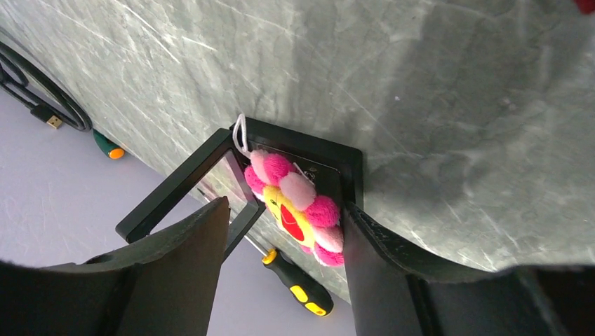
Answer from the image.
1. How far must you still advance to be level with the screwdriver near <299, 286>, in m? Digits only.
0.022
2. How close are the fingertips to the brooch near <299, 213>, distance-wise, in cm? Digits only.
1.6
